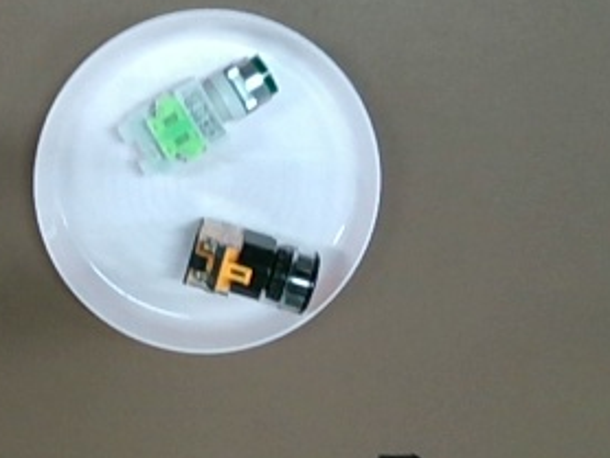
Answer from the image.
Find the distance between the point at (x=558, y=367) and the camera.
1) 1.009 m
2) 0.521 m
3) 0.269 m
2) 0.521 m
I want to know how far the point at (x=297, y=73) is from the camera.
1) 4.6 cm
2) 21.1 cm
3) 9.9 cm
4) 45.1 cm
4) 45.1 cm
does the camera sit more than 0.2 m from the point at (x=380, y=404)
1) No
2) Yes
2) Yes
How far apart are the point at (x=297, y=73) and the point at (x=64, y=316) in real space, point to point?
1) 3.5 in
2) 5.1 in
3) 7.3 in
3) 7.3 in
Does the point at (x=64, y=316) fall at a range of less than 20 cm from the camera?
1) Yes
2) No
2) No
